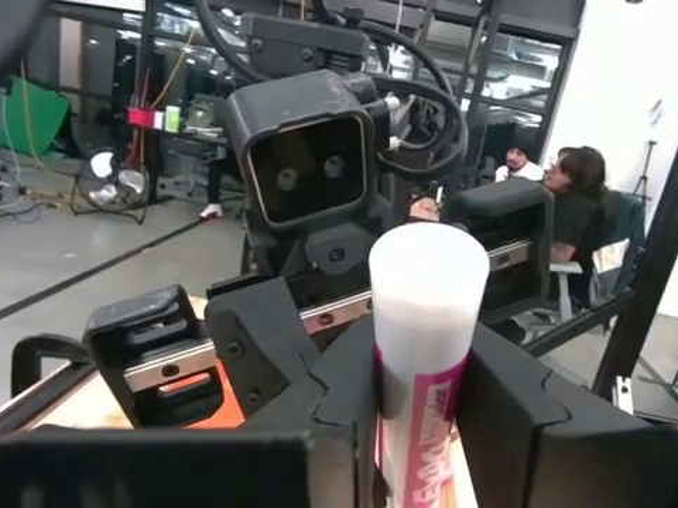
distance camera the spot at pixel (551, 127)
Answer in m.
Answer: 4.066 m
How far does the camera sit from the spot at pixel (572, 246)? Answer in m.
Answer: 2.020 m
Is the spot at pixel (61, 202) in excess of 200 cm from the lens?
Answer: Yes
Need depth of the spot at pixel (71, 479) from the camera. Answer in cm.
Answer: 3.8 cm
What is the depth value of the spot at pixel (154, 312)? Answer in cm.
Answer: 16.5 cm
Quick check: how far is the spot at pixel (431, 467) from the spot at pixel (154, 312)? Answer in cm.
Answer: 11.1 cm
